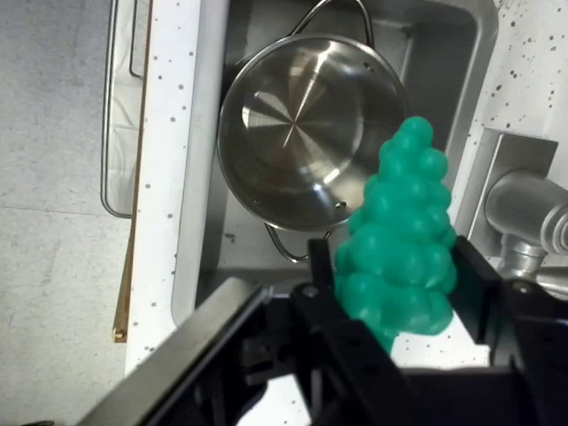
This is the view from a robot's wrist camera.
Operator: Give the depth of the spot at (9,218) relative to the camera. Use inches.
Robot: 31.2
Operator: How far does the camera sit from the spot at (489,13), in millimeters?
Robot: 273
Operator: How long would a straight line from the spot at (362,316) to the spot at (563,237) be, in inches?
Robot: 7.2
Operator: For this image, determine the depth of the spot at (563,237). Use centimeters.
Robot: 25.6
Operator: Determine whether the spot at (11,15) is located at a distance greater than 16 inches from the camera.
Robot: yes
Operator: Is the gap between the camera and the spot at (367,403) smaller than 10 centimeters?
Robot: yes
